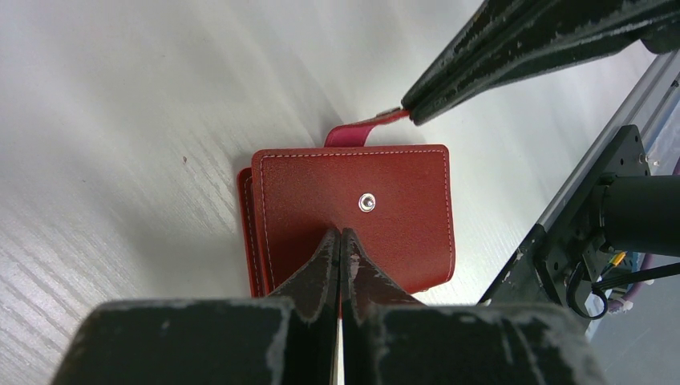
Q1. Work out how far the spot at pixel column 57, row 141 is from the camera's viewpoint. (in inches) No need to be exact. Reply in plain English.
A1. Approximately 5 inches.

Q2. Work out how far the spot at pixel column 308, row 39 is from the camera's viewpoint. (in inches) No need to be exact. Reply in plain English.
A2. Approximately 6 inches.

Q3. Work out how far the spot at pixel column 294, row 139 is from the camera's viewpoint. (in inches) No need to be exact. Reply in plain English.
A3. Approximately 6 inches.

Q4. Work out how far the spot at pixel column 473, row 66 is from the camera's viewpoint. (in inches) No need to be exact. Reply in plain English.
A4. Approximately 4 inches.

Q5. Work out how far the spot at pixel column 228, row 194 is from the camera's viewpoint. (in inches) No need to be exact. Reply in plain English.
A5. Approximately 6 inches.

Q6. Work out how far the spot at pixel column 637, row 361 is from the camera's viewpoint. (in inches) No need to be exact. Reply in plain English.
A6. Approximately 14 inches.

